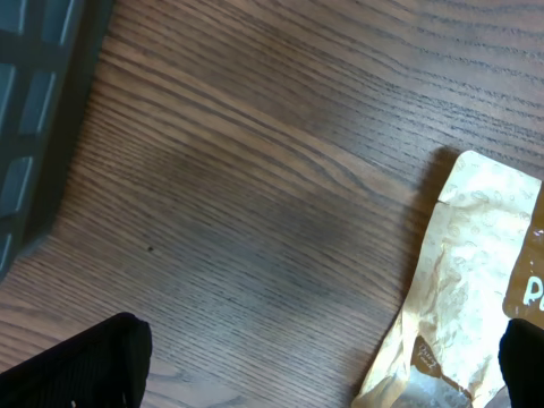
[request] Please estimate how far the tan Pantree snack bag near 529,256 lies ahead of the gripper tips along its pointing axis.
(A) 11.5 centimeters
(B) 27.9 centimeters
(C) 7.4 centimeters
(D) 17.9 centimeters
[reply] C
[request] how much to nudge the hand left or right for the tan Pantree snack bag near 529,256
(A) left: 9.9 centimeters
(B) right: 9.9 centimeters
[reply] B
